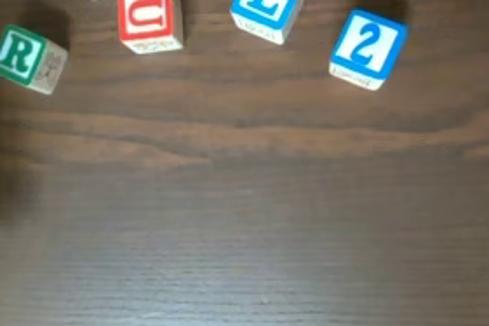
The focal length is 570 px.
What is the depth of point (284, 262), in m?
0.326
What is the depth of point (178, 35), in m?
0.322
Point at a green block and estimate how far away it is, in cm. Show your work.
Position in the image: (21, 51)
Edges: (9, 79), (28, 32)
Size in the image = sqrt((28 - 9)**2 + (79 - 32)**2) = 51 px
Physical size ~ 2.9 cm
Distance = focal length * physical size / size in the image = 570 * 2.9 / 51 = 32.4 cm
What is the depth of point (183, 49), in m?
0.338
